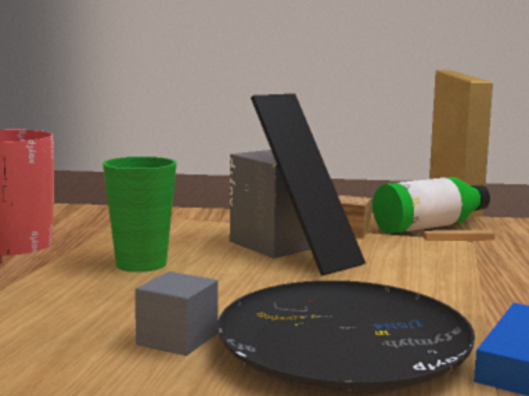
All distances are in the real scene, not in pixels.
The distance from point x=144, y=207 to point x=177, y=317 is 6.8 inches.
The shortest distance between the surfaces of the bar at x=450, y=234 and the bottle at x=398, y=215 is 0.5 inches.
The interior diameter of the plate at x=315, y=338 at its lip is 6.7 inches.
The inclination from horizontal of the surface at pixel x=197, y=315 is 90 degrees.
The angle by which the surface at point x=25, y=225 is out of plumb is 4 degrees.
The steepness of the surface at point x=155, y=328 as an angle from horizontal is 90 degrees.
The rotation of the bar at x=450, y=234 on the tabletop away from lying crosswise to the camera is 4 degrees.
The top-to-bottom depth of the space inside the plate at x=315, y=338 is 0.6 inches.
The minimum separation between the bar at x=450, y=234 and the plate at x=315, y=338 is 8.0 inches.
